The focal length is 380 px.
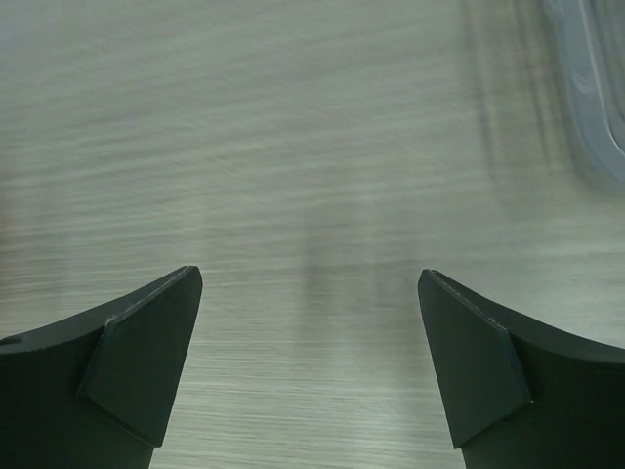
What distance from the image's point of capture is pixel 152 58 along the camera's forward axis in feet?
1.16

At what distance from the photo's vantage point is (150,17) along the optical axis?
1.188 ft

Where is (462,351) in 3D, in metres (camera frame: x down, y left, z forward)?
(0.033, -0.042, 0.107)

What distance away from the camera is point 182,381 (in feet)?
0.94

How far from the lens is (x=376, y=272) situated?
26.0 centimetres

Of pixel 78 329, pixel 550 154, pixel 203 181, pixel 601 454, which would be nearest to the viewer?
pixel 601 454

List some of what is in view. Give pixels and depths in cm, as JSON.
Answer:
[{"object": "tray", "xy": [596, 88], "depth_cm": 24.1}]

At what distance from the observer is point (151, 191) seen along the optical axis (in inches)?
12.78

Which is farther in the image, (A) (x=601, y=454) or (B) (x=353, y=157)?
(B) (x=353, y=157)

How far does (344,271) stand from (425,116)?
0.405ft

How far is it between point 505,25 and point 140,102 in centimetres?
30.5

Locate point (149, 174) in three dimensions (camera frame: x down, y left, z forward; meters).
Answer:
(-0.051, 0.142, 0.329)

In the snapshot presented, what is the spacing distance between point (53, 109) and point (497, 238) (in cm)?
41.9

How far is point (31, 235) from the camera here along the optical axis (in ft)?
1.16

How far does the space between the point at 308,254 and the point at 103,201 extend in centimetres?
19.8

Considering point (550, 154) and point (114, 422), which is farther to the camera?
point (550, 154)

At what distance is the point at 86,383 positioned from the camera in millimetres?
77

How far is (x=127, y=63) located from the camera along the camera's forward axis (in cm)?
36.0
